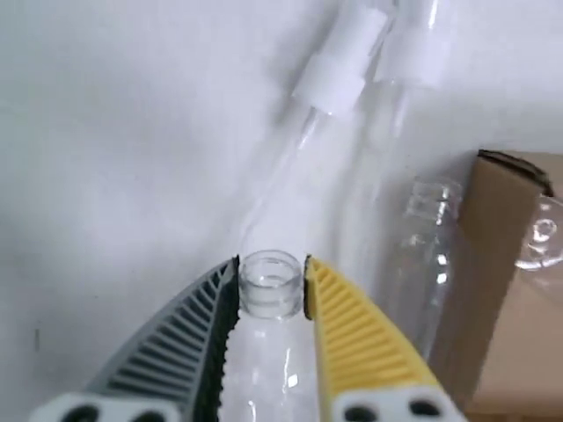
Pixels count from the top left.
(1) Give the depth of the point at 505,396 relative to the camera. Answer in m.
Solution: 0.212 meters
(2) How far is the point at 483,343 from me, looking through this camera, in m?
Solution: 0.169 meters
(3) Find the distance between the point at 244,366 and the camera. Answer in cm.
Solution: 21.2 centimeters
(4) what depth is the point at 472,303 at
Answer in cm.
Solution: 17.7 centimeters
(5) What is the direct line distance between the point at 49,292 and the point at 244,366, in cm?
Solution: 10.5 centimeters
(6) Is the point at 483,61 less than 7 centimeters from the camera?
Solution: no
